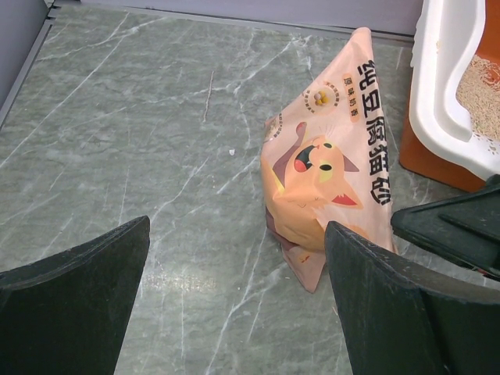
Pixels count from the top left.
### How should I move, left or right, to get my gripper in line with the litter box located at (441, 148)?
right

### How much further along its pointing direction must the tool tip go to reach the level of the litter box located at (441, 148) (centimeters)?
17.9 cm

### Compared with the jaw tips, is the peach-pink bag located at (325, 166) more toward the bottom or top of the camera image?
top

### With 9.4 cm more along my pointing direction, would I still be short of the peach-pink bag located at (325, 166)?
yes

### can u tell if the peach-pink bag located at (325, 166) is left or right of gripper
right

